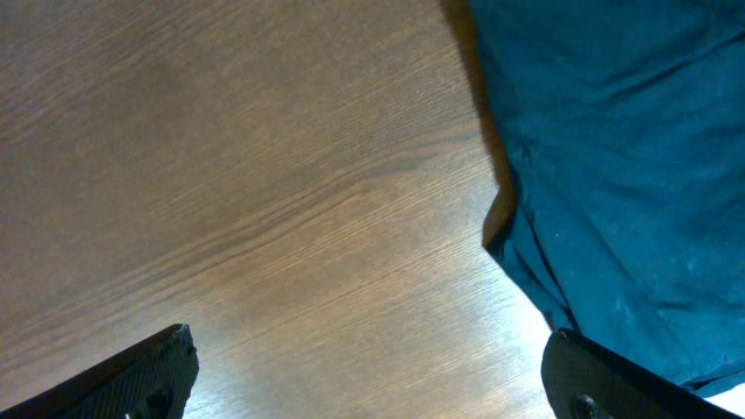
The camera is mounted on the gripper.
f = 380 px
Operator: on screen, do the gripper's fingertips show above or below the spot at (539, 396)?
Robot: The gripper's fingertips appear above the spot at (539, 396) in the 2D image.
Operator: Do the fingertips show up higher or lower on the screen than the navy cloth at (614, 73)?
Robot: The fingertips are lower in the image.
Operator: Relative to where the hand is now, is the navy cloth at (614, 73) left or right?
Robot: Easy: right.
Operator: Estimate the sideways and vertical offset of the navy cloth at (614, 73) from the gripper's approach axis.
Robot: Shift 17.1 centimeters right and 4.8 centimeters up.
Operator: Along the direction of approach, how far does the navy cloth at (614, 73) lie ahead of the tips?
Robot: 20.9 centimeters ahead.
